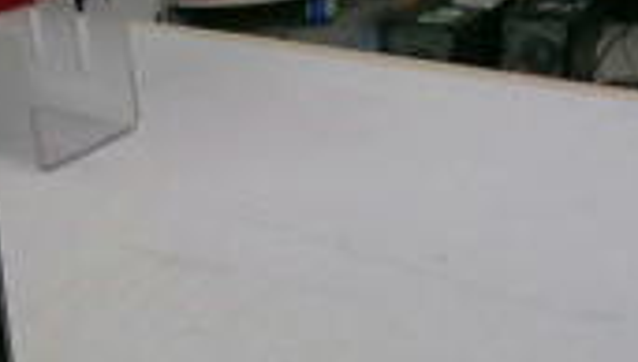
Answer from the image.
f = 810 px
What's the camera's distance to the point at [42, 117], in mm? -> 425 millimetres
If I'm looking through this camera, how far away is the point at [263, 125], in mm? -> 421 millimetres
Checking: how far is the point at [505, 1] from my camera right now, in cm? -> 181.4 centimetres
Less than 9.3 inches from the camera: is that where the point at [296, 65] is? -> no
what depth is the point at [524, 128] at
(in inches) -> 15.9 inches
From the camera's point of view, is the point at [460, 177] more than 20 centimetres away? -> yes
